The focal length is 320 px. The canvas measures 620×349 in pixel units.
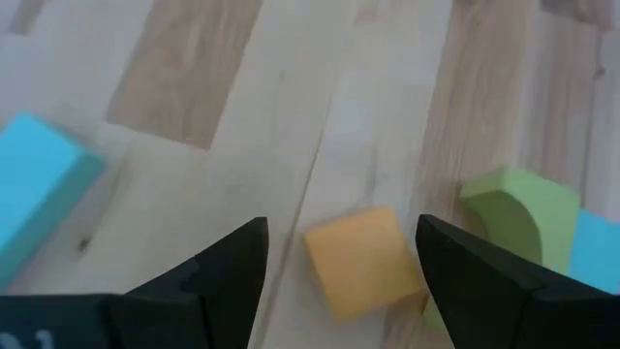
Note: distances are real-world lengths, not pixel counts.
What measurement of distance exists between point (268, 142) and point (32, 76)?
10.3cm

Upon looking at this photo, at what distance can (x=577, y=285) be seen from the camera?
61 mm

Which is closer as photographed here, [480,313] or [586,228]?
[480,313]

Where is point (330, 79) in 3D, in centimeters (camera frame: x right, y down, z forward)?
(0.8, -4.3, 14.2)

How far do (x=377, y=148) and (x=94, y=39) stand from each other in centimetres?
13.3

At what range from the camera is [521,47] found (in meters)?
0.153

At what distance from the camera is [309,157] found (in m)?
0.134

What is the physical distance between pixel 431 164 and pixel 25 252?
163 millimetres

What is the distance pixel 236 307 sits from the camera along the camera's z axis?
0.077 meters

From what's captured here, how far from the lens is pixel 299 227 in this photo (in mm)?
129

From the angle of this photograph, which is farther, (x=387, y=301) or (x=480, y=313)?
(x=387, y=301)

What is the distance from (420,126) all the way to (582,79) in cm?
8.7

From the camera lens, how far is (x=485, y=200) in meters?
0.121

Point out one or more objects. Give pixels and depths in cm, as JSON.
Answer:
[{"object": "orange block", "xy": [363, 262], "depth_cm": 11.9}, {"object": "light green arch block", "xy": [519, 218], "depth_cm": 11.1}, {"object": "light blue block", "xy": [596, 246], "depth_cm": 12.0}]

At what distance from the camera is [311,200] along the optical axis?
0.131 metres

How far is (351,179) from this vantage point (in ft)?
0.440

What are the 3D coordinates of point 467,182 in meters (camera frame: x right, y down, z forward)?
(0.067, 0.003, 0.136)
